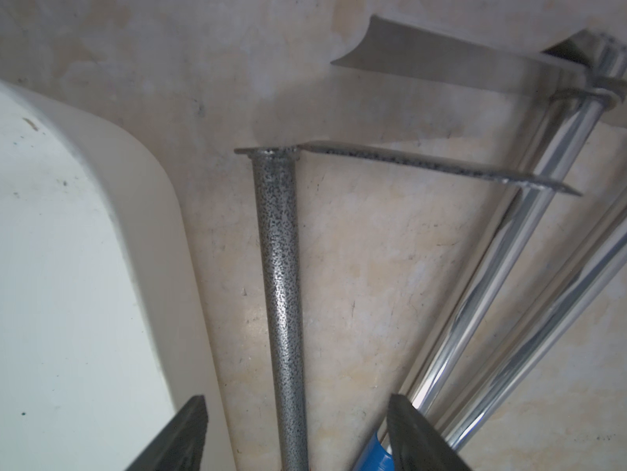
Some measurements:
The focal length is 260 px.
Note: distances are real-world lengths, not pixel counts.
Checking: how far is the spot at pixel (x=196, y=398) from the spot at pixel (x=153, y=118)? Reply in plain English. Straight-line distance, the spot at pixel (x=196, y=398) to the spot at pixel (x=153, y=118): 13.3 cm.
ok so the spot at pixel (x=153, y=118) and the spot at pixel (x=199, y=420), which one is further away from the camera in this shot
Answer in a sentence. Of the spot at pixel (x=153, y=118) and the spot at pixel (x=199, y=420), the one sitting further away is the spot at pixel (x=153, y=118).
Tell me the distance between the spot at pixel (x=199, y=420) and the spot at pixel (x=599, y=196). Answer in a sentence. The straight-line distance between the spot at pixel (x=199, y=420) and the spot at pixel (x=599, y=196) is 26.0 cm.
Let me know the depth of the spot at pixel (x=390, y=362). Answer in a sentence. Relative to the camera, the spot at pixel (x=390, y=362) sits at a depth of 20.3 cm.
I'm trying to tell which is farther from the camera, the spot at pixel (x=599, y=196) or the spot at pixel (x=196, y=398). Answer in a sentence. Between the spot at pixel (x=599, y=196) and the spot at pixel (x=196, y=398), the one lying at greater depth is the spot at pixel (x=599, y=196).
